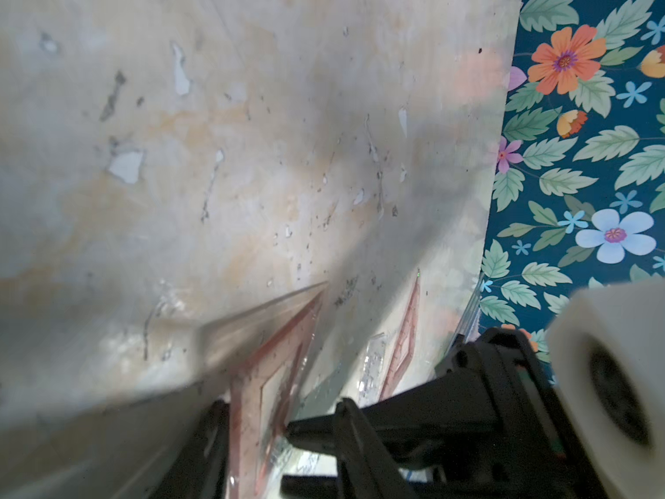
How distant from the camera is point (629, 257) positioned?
1.938ft

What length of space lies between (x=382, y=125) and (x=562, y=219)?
60.2 centimetres

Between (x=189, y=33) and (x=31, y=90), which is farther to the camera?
(x=189, y=33)

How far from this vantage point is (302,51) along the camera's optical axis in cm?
9.9

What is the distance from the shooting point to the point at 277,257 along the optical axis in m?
0.104

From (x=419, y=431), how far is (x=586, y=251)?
66.4cm

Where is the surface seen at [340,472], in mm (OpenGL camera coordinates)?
(2, -57, -81)

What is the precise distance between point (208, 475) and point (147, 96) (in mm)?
83

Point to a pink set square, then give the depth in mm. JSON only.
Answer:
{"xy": [267, 368], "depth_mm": 109}

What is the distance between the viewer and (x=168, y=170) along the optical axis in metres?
0.065

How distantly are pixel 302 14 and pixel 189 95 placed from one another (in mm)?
53

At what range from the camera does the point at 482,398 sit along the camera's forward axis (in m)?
0.120

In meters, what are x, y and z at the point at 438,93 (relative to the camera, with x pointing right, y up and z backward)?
(0.074, 0.105, -0.224)

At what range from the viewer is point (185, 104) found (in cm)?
6.6

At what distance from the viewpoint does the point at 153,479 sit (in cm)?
7.5

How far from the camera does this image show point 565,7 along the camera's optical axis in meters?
0.519

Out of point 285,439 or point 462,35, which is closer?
point 285,439

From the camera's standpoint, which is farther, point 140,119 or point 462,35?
point 462,35
